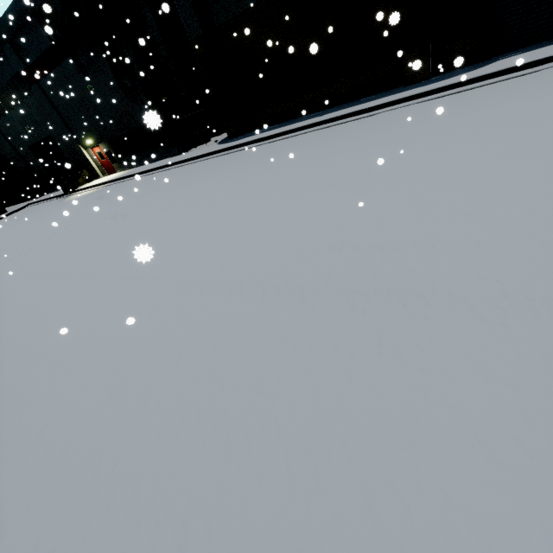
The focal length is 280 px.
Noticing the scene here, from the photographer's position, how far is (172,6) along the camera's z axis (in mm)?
18469

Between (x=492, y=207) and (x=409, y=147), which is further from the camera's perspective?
(x=409, y=147)

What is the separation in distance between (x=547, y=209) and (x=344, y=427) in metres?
3.83

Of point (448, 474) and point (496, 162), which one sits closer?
point (448, 474)

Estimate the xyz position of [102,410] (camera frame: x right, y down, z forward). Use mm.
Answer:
(-2112, 1630, 3354)

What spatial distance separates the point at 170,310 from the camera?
15.1 ft

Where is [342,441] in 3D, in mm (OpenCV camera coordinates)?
(536, 1341, 2240)

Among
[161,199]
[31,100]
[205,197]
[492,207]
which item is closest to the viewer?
[492,207]

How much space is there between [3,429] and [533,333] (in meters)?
6.18

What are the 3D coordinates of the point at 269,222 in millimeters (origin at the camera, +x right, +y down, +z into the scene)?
(-163, -1196, 6125)

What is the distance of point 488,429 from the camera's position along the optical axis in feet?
6.59

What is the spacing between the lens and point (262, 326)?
3.62 m

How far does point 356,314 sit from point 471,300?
117cm

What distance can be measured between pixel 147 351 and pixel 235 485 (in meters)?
2.39

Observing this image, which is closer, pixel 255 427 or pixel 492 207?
pixel 255 427

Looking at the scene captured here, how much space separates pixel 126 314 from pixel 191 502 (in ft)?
11.7

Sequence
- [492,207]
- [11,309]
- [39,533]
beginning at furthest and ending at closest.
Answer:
[11,309] → [492,207] → [39,533]

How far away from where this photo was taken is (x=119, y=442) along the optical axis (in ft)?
9.61

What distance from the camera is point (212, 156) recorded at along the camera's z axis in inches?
605

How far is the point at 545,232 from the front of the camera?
3.28 metres

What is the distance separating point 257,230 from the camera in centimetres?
599

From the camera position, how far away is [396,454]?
6.79 ft

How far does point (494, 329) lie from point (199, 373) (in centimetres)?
313
